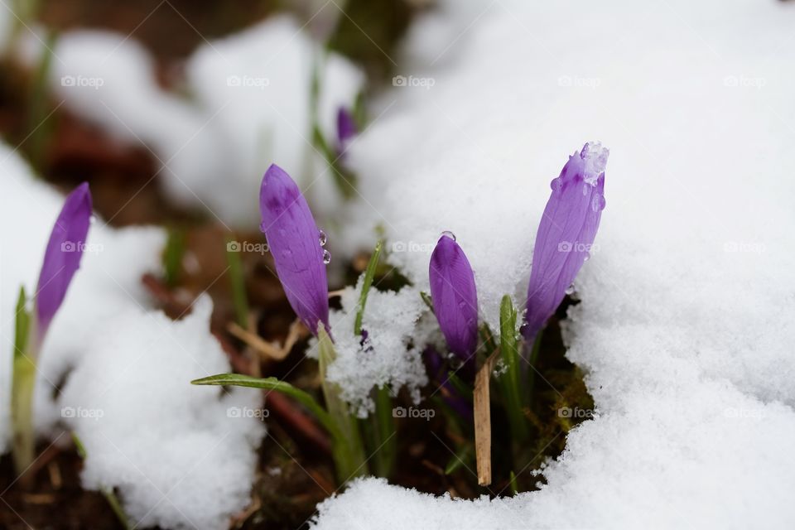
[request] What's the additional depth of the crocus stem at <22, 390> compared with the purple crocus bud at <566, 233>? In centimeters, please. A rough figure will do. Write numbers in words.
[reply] three centimetres
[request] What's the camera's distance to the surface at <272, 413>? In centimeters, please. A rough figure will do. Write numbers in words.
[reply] twenty-one centimetres
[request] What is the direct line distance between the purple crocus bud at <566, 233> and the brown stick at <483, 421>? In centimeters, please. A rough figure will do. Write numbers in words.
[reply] four centimetres
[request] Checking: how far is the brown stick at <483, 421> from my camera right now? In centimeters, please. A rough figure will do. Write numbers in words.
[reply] eighteen centimetres
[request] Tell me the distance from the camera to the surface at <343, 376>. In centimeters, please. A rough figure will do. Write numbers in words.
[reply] eighteen centimetres
